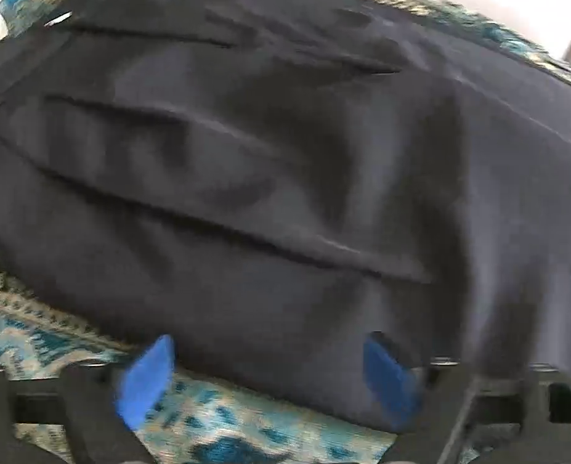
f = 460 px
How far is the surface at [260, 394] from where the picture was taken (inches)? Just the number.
7.2

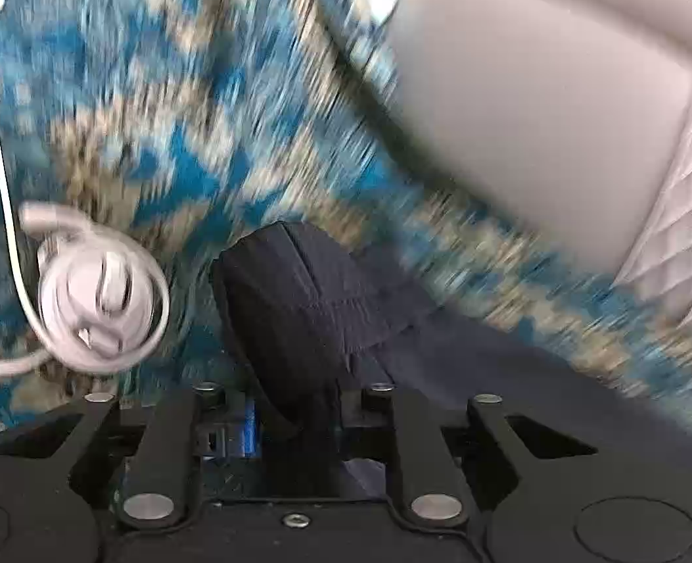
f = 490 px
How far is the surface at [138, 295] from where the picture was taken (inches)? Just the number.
9.2

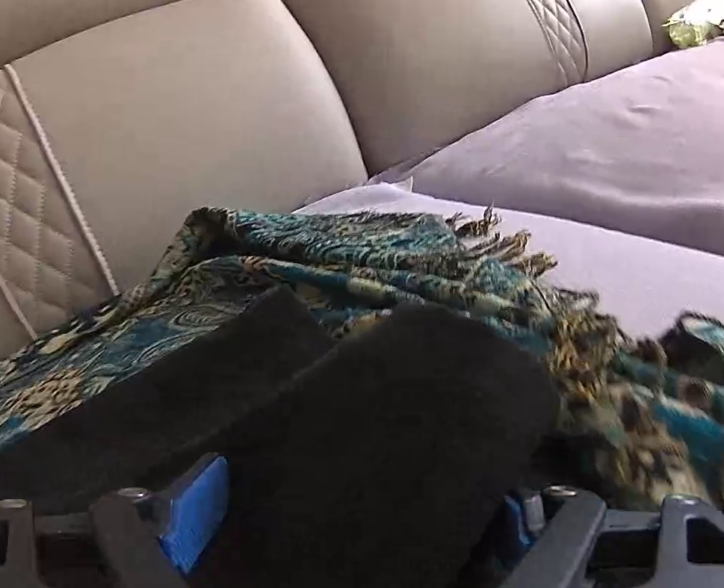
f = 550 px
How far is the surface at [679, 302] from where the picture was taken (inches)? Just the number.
9.1

